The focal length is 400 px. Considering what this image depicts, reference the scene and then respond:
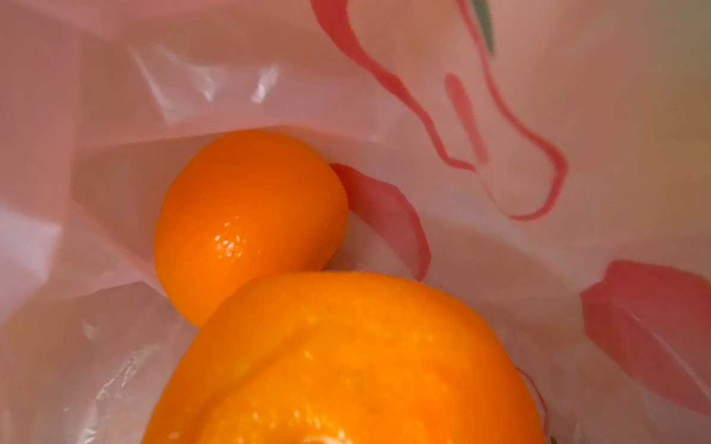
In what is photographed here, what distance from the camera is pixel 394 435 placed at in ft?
0.20

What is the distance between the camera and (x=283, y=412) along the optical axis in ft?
0.21

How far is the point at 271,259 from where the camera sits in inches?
4.72

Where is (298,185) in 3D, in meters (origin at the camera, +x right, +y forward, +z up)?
(-0.017, 0.120, 0.010)

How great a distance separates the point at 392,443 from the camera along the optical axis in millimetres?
61

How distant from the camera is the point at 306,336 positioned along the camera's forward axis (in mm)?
70

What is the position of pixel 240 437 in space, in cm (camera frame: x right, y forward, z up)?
(-1.8, 6.1, -3.2)

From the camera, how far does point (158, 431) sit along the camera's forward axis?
6.5cm

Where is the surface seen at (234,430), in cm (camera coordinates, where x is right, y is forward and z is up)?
(-1.9, 6.2, -3.1)

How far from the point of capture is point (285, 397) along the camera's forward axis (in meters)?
0.06

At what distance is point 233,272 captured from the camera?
11.7cm

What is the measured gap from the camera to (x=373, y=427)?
6.2cm
